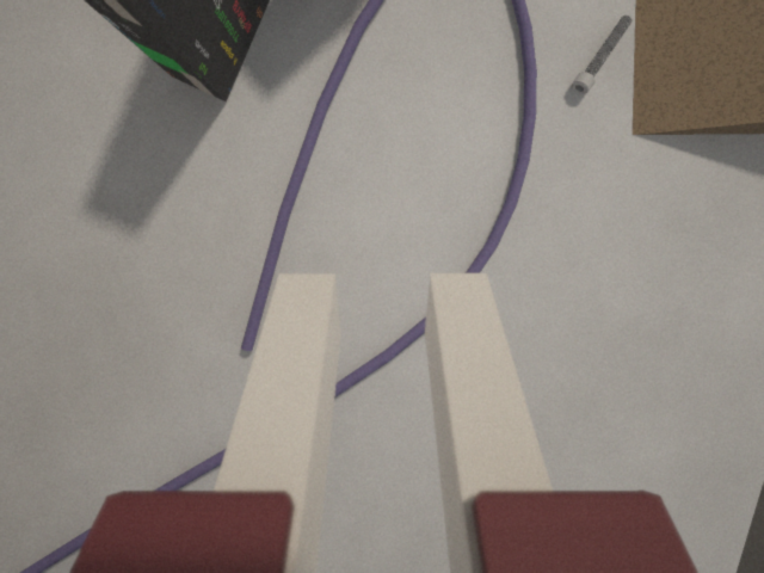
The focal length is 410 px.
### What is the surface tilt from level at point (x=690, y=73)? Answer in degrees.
20

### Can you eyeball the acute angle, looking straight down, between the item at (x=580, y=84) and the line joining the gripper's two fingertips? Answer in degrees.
56

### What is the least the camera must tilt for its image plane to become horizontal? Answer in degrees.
3

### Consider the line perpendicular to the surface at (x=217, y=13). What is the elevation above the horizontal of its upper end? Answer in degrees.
0

